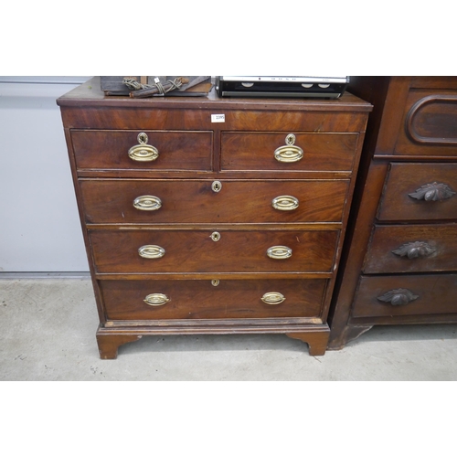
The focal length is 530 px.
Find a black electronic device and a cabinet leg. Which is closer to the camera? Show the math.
Black electronic device: pixel (281, 86), depth ≈ 168.5 cm
Cabinet leg: pixel (112, 344), depth ≈ 208.0 cm
Comparison: 168.5 < 208.0
Closer: black electronic device
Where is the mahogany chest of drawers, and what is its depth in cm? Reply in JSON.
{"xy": [211, 210], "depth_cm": 182.2}
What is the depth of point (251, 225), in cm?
185.8
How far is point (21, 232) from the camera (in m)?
2.453
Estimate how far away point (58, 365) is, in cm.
207.7
